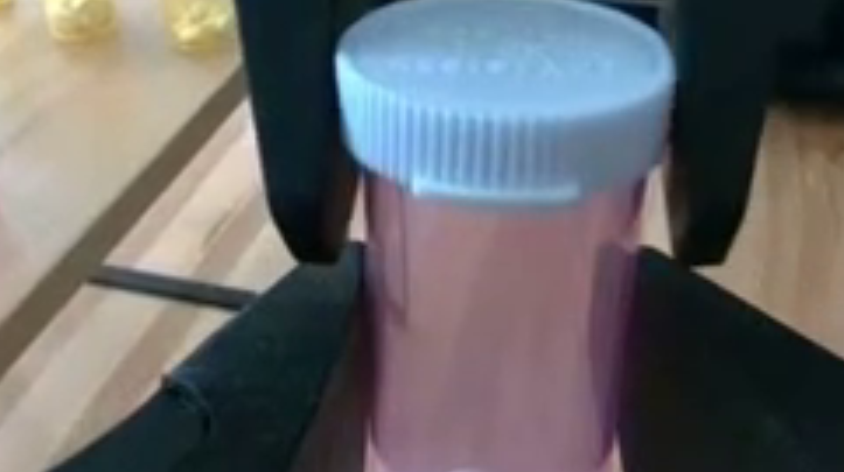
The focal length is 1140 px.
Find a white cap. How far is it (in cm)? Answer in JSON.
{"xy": [509, 82], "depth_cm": 9.3}
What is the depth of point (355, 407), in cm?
8.8
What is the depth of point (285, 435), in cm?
6.7
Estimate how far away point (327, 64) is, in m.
0.101
